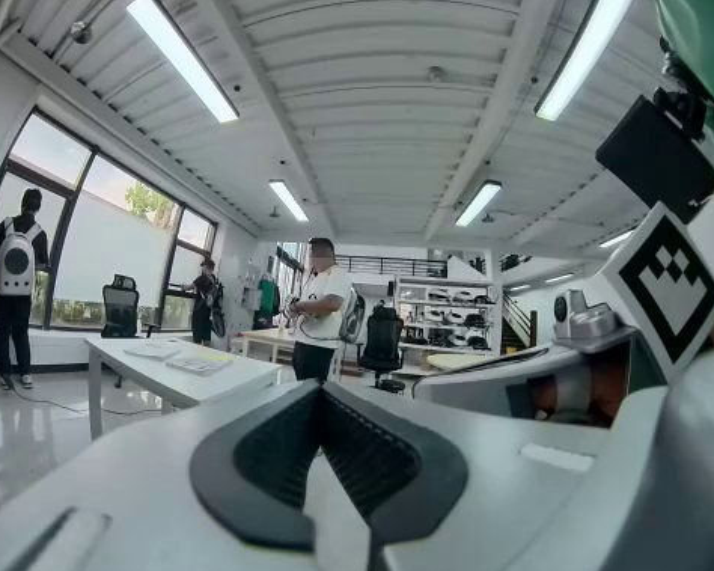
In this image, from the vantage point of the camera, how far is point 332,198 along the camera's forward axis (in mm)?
3466

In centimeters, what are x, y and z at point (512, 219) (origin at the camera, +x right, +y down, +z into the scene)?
(278.2, -111.1, 364.6)

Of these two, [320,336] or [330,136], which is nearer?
[320,336]

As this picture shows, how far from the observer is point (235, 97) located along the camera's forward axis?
147.5cm

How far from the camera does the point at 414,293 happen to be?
4355 mm

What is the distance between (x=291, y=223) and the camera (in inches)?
183.93

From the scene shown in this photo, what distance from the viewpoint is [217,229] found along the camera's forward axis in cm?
380.5

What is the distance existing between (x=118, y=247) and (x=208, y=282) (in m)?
1.416

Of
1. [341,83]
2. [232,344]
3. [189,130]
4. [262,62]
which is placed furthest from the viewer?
[232,344]

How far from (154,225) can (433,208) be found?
172.71 inches

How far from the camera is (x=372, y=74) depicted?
1.387m

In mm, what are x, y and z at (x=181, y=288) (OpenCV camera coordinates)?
(-2916, 88, 3108)

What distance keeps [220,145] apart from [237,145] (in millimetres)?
221

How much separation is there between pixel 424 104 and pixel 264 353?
4656 millimetres

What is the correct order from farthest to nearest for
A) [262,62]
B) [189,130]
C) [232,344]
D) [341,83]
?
[232,344] > [189,130] > [341,83] > [262,62]

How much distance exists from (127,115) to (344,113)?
242.2 centimetres

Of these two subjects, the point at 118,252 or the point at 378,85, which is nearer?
the point at 378,85

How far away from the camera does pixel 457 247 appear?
15.040ft

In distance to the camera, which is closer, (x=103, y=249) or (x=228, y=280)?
(x=103, y=249)

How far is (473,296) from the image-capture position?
413.6cm

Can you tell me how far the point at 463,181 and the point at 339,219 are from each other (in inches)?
94.20

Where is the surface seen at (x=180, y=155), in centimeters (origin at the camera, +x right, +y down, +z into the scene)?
(-230.4, -174.7, 217.3)

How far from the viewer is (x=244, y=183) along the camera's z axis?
9.838 feet
